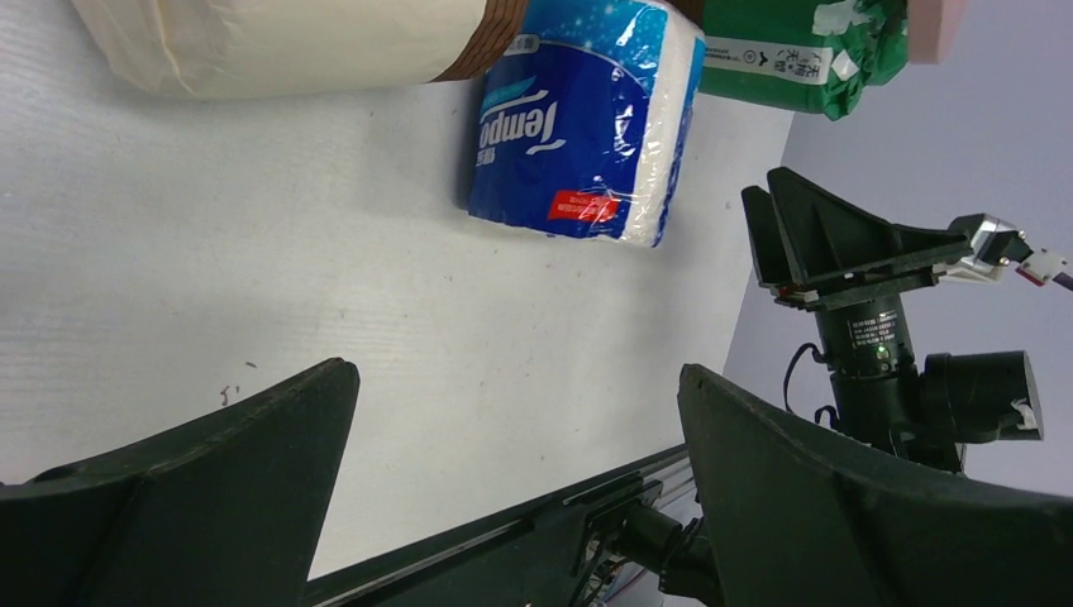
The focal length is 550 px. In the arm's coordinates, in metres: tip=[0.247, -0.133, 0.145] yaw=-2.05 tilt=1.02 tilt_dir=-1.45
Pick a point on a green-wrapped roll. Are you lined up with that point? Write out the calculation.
Green-wrapped roll: at (799, 51)
Spot straight below the gripper: (256, 274)
Error right in the image ≈ 0.266 m
Error up in the image ≈ 0.094 m
Image right, in the arm's axes = (cos(yaw), sin(yaw)) = (cos(-2.05), sin(-2.05)) = (-0.461, -0.887)
Image up, in the arm's axes = (-sin(yaw), cos(yaw)) = (0.887, -0.461)
Move = error right × image right + error up × image up = 0.266 × (-0.461, -0.887) + 0.094 × (0.887, -0.461) = (-0.039, -0.279) m
New position = tip + move = (0.247, -0.133) + (-0.039, -0.279) = (0.208, -0.412) m
Length of the move = √((-0.039)² + (-0.279)²) = 0.282 m
Lined up (within 0.02 m)? 0.282 ≥ 0.02, so no
